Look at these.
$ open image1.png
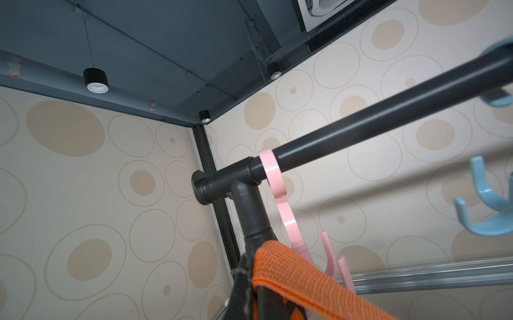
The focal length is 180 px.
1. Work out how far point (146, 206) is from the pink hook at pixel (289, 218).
I get 37.5 cm.
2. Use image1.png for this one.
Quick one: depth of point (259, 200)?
About 13.9 cm from the camera.
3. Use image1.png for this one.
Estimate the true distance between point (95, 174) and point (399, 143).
Approximately 61.1 cm.
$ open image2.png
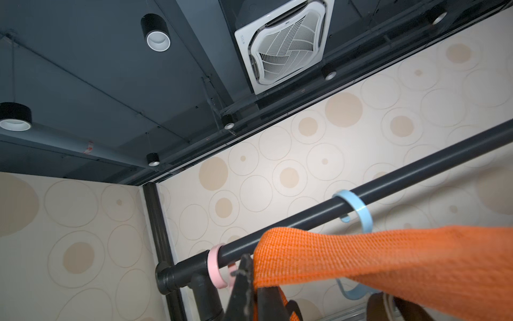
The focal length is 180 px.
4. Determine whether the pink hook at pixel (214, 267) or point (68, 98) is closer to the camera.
The pink hook at pixel (214, 267).
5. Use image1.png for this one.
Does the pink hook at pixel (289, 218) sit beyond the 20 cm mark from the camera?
no
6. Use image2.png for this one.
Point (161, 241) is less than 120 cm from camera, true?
yes
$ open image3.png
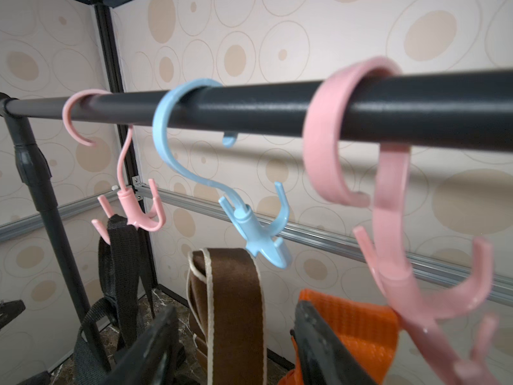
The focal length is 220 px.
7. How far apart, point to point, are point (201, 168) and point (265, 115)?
About 55.8 cm apart.
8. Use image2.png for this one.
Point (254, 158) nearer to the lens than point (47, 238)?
no
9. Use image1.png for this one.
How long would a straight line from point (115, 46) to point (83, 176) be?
Estimated: 264.0 cm.
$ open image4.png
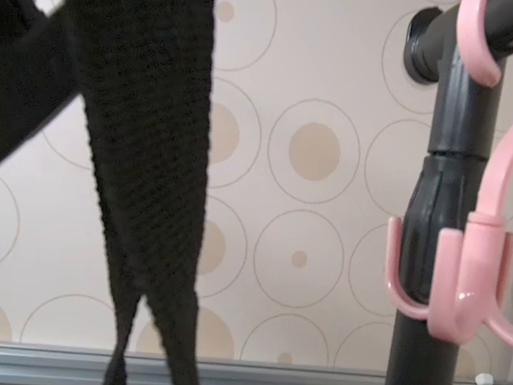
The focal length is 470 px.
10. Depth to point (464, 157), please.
The depth is 16.9 cm.
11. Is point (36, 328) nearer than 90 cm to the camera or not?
yes
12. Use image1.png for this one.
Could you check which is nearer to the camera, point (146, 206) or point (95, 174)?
It's point (95, 174).
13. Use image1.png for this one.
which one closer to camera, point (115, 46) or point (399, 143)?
The nearer one is point (399, 143).
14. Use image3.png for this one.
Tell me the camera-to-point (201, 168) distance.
Roughly 61.5 cm.
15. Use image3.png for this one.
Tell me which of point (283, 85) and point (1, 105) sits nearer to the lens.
Point (283, 85) is in front.
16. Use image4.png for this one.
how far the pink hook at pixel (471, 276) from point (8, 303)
About 46.7 cm apart.
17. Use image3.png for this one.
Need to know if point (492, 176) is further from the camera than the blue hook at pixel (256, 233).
yes
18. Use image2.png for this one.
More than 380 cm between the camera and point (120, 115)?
no
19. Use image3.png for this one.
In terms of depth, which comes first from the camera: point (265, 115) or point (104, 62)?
Point (265, 115), by the look of it.
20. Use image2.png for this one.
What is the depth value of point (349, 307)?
Estimated at 44.9 cm.
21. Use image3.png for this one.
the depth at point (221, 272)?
It's about 13.0 cm away.
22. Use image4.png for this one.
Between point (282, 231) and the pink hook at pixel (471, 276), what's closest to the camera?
The pink hook at pixel (471, 276) is closer.
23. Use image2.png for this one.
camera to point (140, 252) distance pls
50.5 cm.
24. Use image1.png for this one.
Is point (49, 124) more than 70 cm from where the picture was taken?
no
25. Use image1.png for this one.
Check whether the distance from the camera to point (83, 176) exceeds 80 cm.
no
